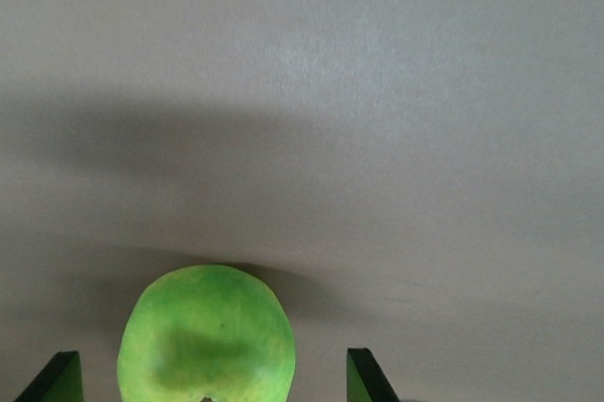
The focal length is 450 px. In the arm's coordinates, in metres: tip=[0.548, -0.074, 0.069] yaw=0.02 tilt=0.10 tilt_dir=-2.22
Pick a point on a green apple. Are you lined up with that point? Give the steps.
Green apple: pixel (206, 360)
Where the gripper would land: (215, 352)
Offset right in the image ~ -0.003 m
Offset up in the image ~ -0.003 m
Image right, in the arm's axes = (cos(yaw), sin(yaw)) = (cos(0.02), sin(0.02)) = (1.000, 0.020)
Image up, in the arm's axes = (-sin(yaw), cos(yaw)) = (-0.020, 1.000)
Move = offset right * image right + offset up * image up = -0.003 * (1.000, 0.020) + (-0.003) * (-0.020, 1.000) = (-0.003, -0.003) m
New position = tip + move = (0.548, -0.074) + (-0.003, -0.003) = (0.545, -0.077) m
Length of the move = sqrt((-0.003)**2 + (-0.003)**2) = 0.004 m
Lined up (within 0.02 m)? 0.004 < 0.02, so yes
